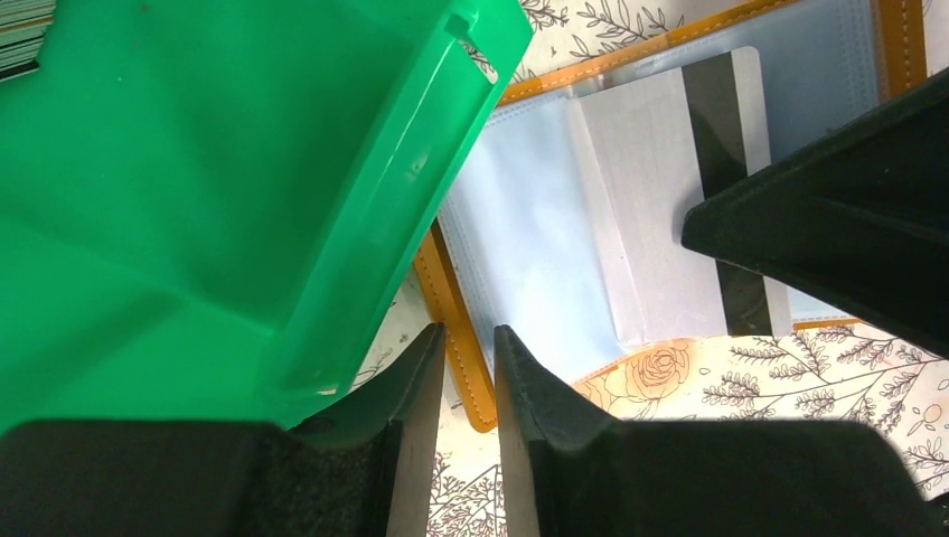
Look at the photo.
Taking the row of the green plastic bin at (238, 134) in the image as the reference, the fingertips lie below it.
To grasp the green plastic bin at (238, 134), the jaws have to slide left.
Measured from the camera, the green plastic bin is 13.8 centimetres away.
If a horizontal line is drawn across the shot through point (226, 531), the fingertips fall above it.
